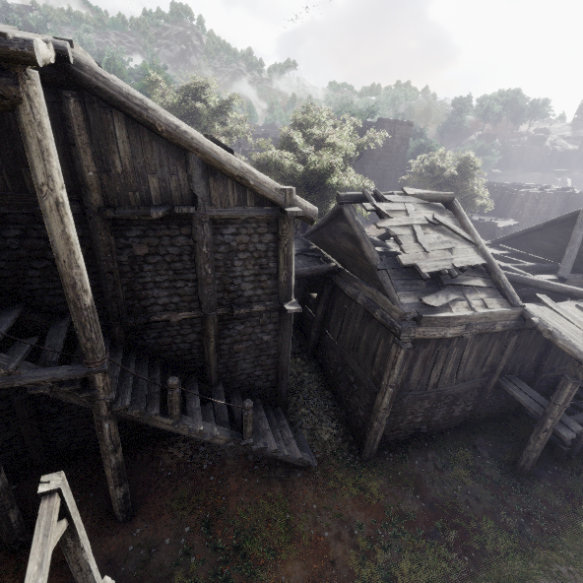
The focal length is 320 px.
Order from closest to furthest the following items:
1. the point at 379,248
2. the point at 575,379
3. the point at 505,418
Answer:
the point at 575,379 < the point at 505,418 < the point at 379,248

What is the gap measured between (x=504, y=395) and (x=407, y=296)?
23.2ft

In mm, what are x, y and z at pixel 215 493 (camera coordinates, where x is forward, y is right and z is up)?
(9418, -2332, -6174)

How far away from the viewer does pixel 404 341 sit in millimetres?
9654

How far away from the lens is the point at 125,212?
752 centimetres

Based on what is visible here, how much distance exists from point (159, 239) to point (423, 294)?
8.20 m

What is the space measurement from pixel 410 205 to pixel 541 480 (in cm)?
1093

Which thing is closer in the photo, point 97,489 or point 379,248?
point 97,489

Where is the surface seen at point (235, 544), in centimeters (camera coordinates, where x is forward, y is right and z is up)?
(830, -150, -681)

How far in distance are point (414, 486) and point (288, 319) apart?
6960mm

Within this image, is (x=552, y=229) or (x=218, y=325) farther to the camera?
(x=552, y=229)

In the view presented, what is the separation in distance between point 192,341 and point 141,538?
17.5 feet

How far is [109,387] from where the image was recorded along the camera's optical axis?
693cm

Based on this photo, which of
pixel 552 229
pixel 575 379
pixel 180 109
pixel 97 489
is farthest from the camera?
pixel 180 109

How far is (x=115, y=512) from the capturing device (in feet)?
27.0

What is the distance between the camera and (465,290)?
11050 mm

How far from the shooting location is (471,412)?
1259cm

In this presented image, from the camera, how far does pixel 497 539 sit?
30.2 feet

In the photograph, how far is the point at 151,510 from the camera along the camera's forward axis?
879 centimetres

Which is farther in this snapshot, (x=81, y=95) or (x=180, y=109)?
(x=180, y=109)

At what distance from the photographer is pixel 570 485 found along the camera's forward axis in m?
11.0

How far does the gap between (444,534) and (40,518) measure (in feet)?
33.5

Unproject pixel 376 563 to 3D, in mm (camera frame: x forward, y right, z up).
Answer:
(8292, 2276, -7294)
